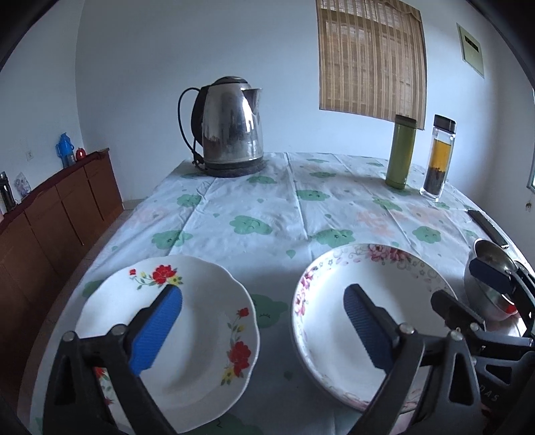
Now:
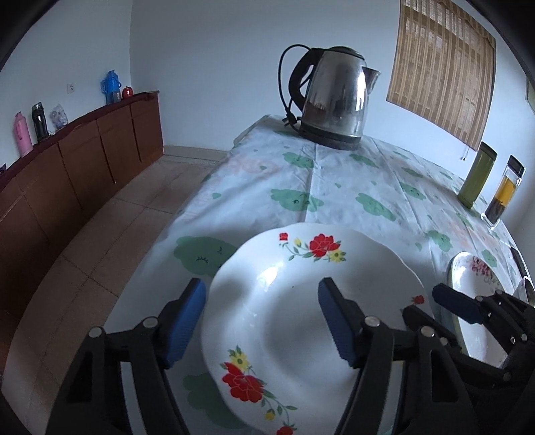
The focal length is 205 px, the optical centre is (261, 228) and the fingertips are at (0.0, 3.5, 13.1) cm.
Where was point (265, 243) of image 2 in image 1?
[118, 279]
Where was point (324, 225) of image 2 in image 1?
[166, 257]
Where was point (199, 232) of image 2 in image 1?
[98, 277]
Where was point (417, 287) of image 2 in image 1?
[244, 300]
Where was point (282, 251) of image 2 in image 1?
[132, 283]
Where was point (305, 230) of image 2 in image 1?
[149, 264]
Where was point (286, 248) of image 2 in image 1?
[135, 280]
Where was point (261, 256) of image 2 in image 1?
[117, 287]
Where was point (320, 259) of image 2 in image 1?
[162, 285]
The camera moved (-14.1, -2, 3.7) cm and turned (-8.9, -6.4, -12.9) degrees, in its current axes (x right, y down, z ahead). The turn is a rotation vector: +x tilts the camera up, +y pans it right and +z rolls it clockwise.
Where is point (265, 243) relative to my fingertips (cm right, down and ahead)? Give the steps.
In image 1: (118, 279)
Lens distortion: too large to triangulate
Depth ≈ 16.0 cm
Right of the camera = (x − centre x) × depth / focal length = (265 − 261) × 16.0 / 205 = 0.3 cm
Down from the camera = (y − centre y) × depth / focal length = (243 − 228) × 16.0 / 205 = 1.2 cm
From the fingertips = (right, down, depth) − fingertips = (0.3, 1.2, 16.0) − (0.0, 3.5, 13.1) = (0.3, -2.3, 2.9) cm
Between the fingers? no
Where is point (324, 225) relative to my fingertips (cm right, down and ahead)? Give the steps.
In image 1: (166, 257)
Lens distortion: too large to triangulate
Depth ≈ 17.8 cm
Right of the camera ≈ 5.7 cm
Down from the camera ≈ -0.3 cm
From the fingertips = (right, down, depth) − fingertips = (5.7, -0.3, 17.8) − (0.0, 3.5, 13.1) = (5.7, -3.8, 4.7) cm
Between the fingers? no
